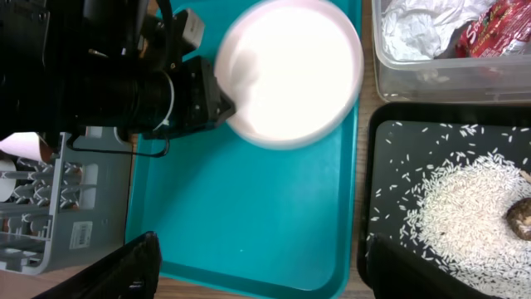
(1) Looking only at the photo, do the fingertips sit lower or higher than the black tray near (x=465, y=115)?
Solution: Lower.
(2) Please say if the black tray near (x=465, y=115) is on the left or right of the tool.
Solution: Right.
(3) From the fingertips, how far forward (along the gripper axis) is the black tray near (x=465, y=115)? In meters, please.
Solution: About 0.194 m.
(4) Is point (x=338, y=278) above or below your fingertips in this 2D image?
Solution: Below.
